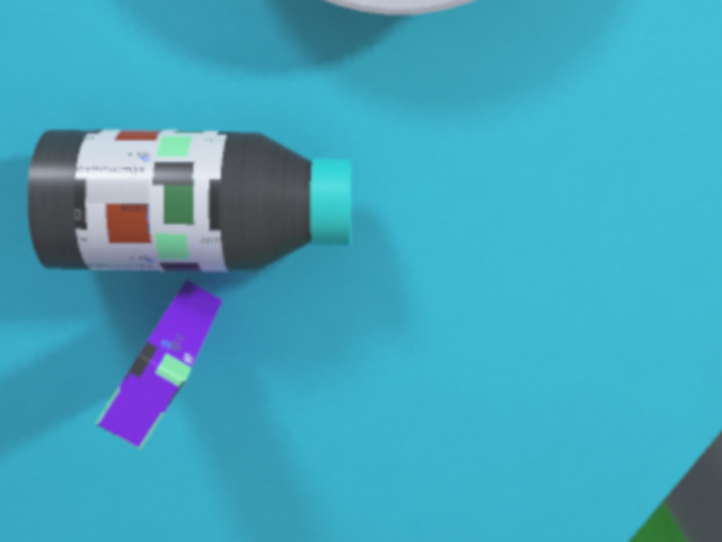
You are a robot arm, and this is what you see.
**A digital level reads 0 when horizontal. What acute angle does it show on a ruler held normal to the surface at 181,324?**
about 0°

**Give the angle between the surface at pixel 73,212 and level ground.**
about 3°

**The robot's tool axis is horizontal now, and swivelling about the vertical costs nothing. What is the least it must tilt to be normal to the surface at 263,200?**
about 59°

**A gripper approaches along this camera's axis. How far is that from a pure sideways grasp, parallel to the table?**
about 73°

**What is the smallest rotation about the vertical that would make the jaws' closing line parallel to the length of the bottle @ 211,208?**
about 1°

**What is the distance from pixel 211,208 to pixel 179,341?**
about 45 millimetres

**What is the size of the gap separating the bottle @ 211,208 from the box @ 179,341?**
about 11 millimetres

